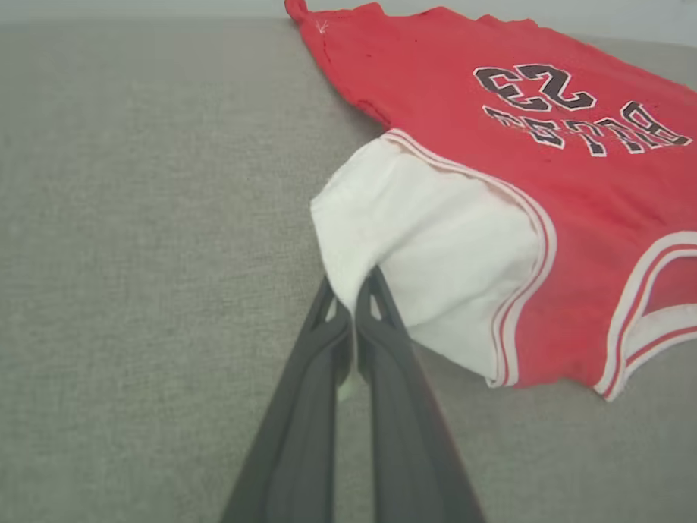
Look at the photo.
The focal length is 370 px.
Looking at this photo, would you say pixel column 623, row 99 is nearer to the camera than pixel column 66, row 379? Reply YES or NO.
NO.
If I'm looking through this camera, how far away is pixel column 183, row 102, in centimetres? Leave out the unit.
27.4
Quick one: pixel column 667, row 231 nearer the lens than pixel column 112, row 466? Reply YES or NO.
NO.
